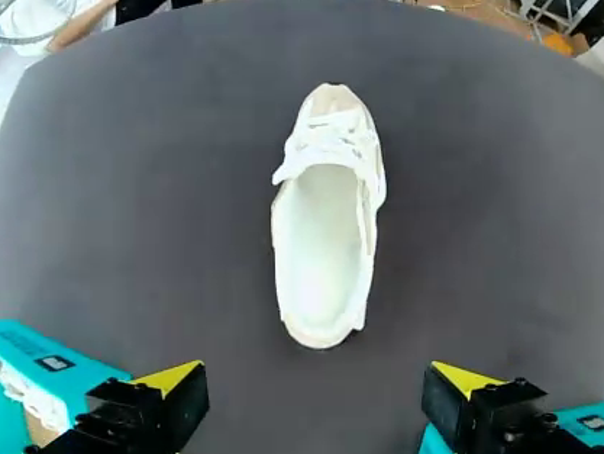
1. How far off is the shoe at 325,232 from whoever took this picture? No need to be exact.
10 in
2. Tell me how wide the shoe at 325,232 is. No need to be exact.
3 in
